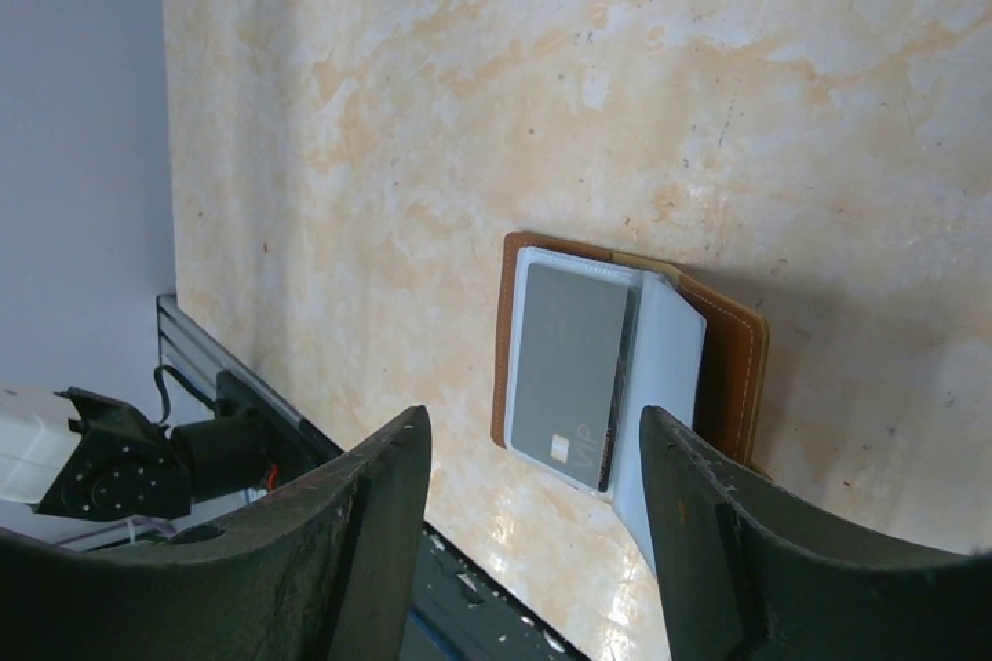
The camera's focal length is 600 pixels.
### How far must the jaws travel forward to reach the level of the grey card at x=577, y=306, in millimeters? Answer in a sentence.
The approach-axis offset between the TCP and the grey card at x=577, y=306 is 81 millimeters.

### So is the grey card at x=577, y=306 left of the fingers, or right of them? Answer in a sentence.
The side of the gripper that the grey card at x=577, y=306 is on is the right.

